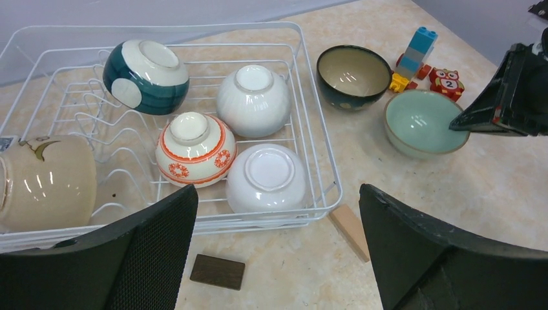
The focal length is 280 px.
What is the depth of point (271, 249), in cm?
35.9
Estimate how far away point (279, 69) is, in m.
0.541
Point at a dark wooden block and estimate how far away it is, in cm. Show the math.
Location: (217, 272)
Edge pixels: (193, 266), (242, 277)
Size in the image = √((242 - 193)² + (277 - 266)²) = 50 px
Real size ≈ 6.0 cm
Depth = focal length · real size / size in the image = 280 · 6.0 / 50 = 33.6 cm
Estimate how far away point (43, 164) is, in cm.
26.4
